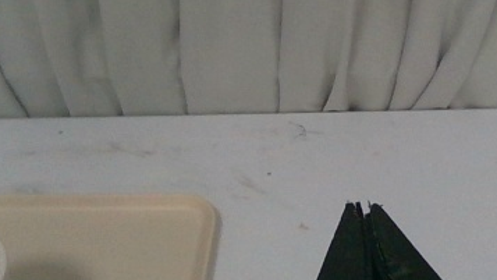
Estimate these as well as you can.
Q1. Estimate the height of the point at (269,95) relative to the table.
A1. 28 millimetres

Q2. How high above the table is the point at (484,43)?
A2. 89 millimetres

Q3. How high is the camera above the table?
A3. 347 millimetres

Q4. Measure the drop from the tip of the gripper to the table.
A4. 276 millimetres

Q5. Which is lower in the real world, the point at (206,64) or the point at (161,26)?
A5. the point at (206,64)

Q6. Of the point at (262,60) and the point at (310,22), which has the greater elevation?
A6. the point at (310,22)

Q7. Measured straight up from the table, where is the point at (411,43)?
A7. 96 millimetres

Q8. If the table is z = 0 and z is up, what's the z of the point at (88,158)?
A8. 0 millimetres

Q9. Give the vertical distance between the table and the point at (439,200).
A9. 0 millimetres

